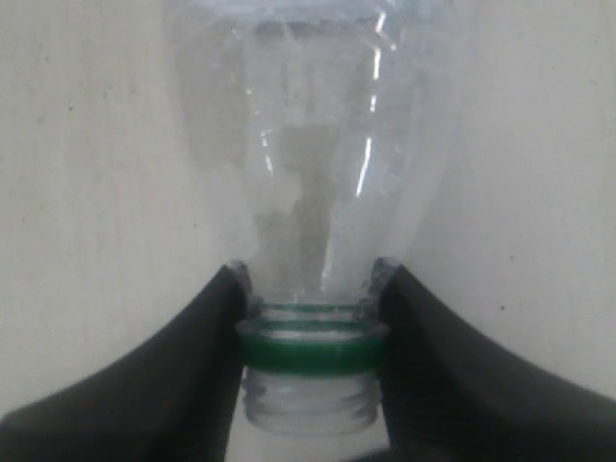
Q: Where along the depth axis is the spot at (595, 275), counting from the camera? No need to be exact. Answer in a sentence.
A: The depth is 13 centimetres.
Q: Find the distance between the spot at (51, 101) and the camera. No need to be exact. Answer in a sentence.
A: I'd say 17 centimetres.
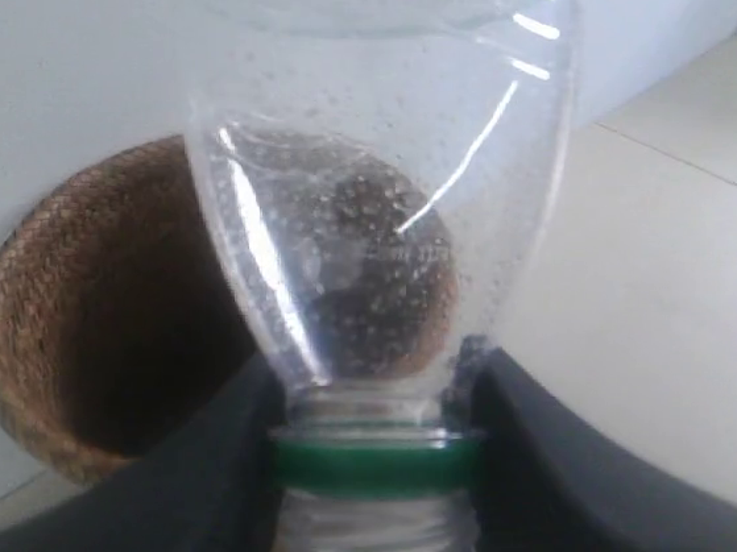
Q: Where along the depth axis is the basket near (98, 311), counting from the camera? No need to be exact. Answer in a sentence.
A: The depth is 44 centimetres.
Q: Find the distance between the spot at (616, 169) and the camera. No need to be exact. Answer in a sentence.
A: I'd say 82 centimetres.
